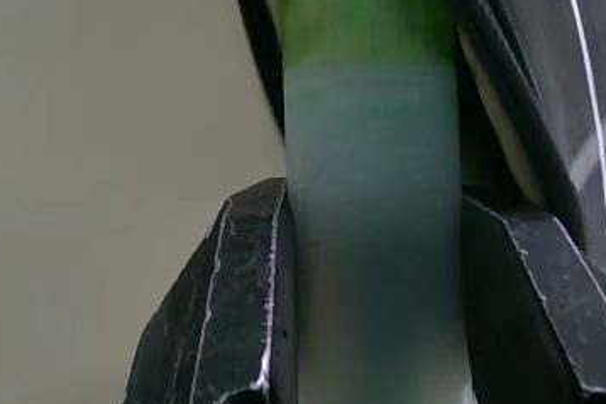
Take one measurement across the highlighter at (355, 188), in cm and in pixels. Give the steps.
Actual span ≈ 2.2 cm
Opposite edges: (290, 191), (461, 184)
Apparent span = √((461 − 290)² + (191 − 184)²) = 171 px
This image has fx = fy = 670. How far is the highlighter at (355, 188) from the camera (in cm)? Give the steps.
Depth = focal length × actual span ÷ apparent span = 670 × 2.2 ÷ 171 = 8.6 cm
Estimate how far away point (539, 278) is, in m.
0.068
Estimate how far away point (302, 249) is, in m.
0.086
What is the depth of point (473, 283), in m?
0.084
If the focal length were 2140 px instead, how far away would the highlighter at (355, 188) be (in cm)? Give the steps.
Depth = focal length × actual span ÷ apparent span = 2140 × 2.2 ÷ 171 = 27.5 cm
